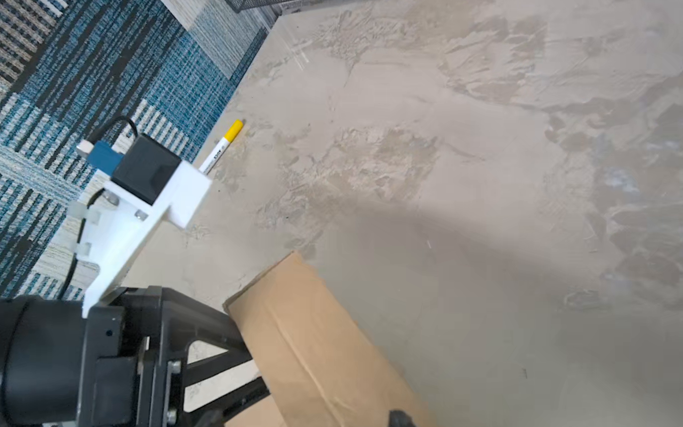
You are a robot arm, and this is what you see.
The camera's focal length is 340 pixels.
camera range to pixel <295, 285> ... 19 cm.
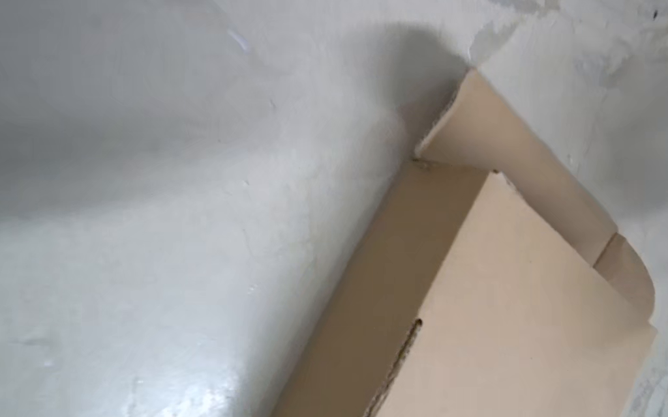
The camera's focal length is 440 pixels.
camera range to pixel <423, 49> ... 20 cm.
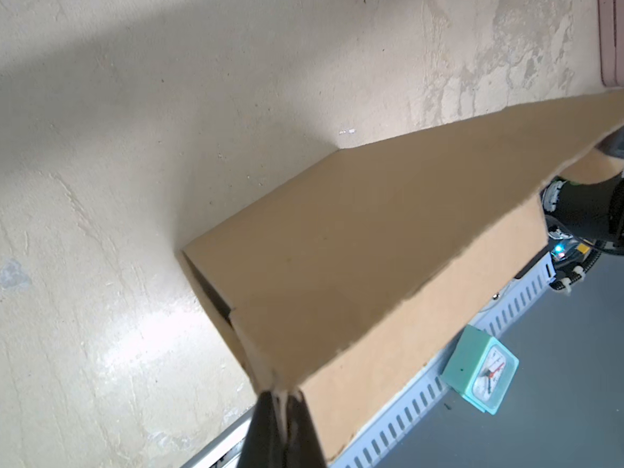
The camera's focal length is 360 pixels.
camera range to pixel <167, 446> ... 27 cm.
